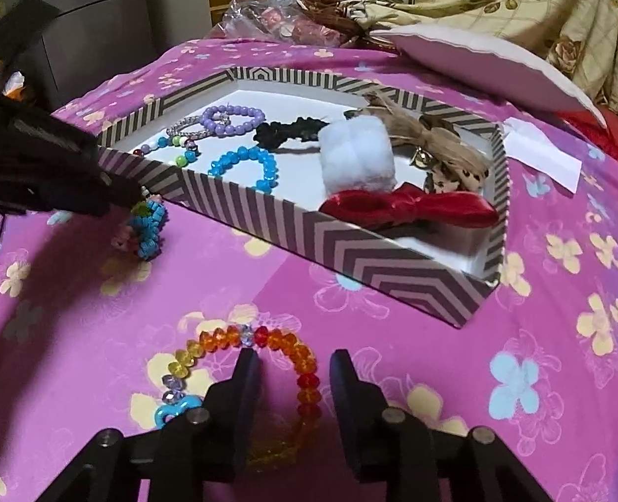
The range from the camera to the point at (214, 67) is 20 inches.
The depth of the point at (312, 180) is 8 inches.
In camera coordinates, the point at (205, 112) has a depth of 11 inches.
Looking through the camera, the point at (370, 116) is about 8 inches away.
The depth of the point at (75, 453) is 3 inches.
